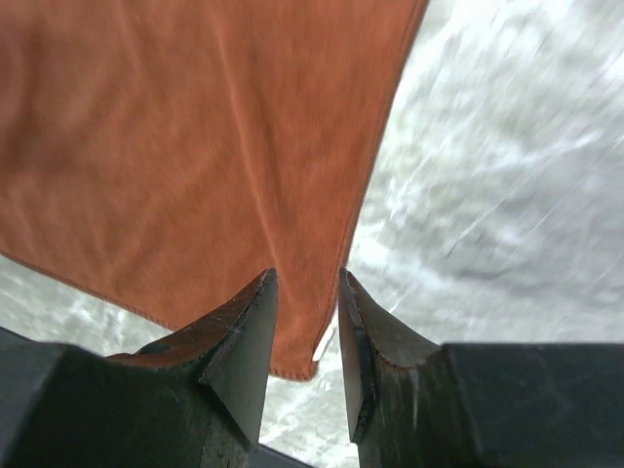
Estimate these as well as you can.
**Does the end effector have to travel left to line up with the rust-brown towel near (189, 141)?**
Yep

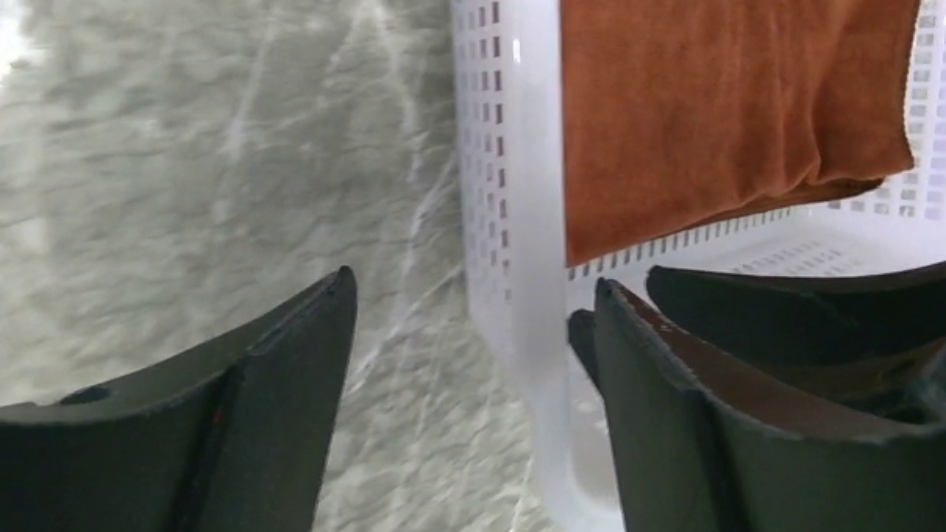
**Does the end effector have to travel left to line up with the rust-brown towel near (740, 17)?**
Nope

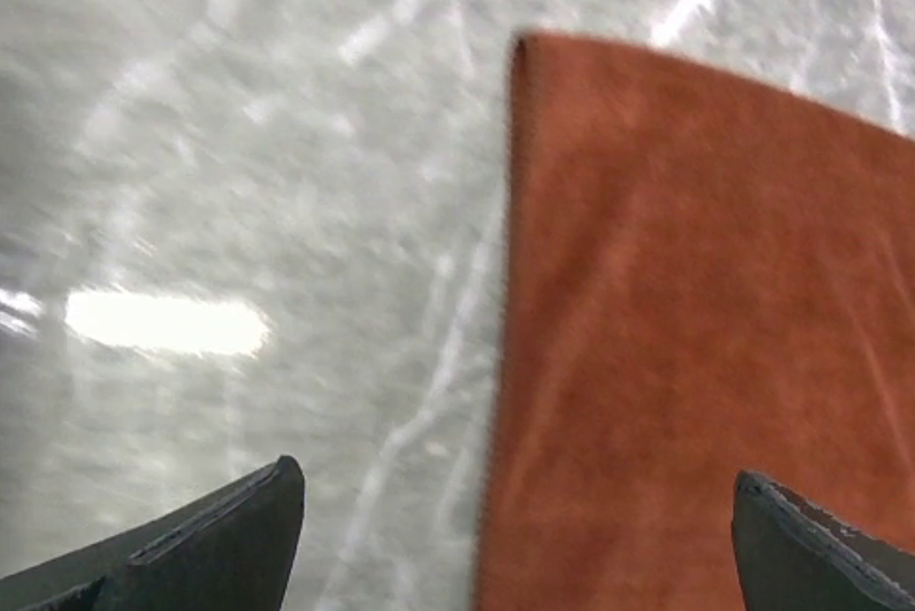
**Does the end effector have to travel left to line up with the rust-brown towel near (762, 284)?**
Nope

